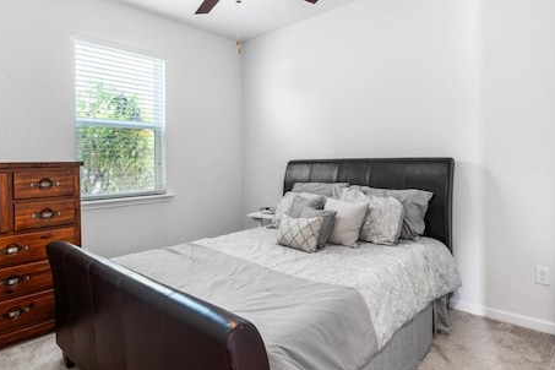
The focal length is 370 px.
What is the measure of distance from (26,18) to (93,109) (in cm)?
83

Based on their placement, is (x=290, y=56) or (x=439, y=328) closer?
(x=439, y=328)

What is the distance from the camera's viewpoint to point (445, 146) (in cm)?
296

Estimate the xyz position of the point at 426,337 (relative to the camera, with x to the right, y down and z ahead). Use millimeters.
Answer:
(914, 933, 2384)

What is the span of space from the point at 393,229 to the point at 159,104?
8.25 ft

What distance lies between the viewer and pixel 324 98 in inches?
143

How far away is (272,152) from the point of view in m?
4.15

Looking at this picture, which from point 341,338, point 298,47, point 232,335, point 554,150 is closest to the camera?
point 232,335

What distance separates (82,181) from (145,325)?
2155 mm

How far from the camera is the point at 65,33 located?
288 centimetres

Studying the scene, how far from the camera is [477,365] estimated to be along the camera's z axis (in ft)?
7.33

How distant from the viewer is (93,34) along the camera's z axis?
304 cm

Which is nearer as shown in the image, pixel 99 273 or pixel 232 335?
pixel 232 335

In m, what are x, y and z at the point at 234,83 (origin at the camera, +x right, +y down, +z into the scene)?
(-0.52, -1.22, 4.33)

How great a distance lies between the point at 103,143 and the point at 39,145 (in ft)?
1.76

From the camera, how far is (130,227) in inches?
134

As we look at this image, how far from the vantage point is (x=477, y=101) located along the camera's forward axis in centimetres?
279

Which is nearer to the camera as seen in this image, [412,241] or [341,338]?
[341,338]

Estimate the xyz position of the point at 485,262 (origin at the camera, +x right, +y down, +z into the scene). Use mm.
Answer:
(1531, 566, 2852)

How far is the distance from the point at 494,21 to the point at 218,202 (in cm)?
306

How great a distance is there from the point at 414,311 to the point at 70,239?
7.59ft

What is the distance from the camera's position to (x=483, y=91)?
276 centimetres

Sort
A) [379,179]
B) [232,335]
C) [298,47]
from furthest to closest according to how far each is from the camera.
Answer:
1. [298,47]
2. [379,179]
3. [232,335]
